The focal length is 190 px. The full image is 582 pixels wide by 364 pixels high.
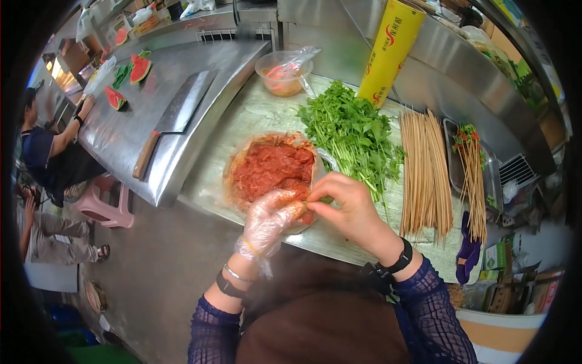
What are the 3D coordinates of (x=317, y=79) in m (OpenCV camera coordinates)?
(0.076, -0.356, 0.557)

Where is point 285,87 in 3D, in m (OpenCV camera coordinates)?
(-0.027, -0.281, 0.490)

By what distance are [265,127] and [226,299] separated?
1.389ft

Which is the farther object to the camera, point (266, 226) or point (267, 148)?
point (267, 148)

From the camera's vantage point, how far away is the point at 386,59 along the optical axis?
1.101 ft

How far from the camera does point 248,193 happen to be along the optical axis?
0.368 meters

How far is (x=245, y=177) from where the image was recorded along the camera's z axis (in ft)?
1.226

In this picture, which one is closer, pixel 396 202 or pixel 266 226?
pixel 266 226

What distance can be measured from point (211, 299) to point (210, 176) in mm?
297

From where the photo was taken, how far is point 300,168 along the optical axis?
1.236 feet

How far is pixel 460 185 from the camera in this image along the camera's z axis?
450 mm

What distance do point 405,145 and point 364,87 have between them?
0.210m

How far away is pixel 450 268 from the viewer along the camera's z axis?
14.03 inches

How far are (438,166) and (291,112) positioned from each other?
1.550 ft

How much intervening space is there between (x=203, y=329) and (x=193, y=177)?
367mm

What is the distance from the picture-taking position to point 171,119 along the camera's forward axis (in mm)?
349

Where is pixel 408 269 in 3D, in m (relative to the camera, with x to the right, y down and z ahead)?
(0.185, 0.140, 0.238)

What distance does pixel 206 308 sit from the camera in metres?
0.246

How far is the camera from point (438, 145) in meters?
0.453

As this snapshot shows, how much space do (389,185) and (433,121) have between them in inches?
12.68
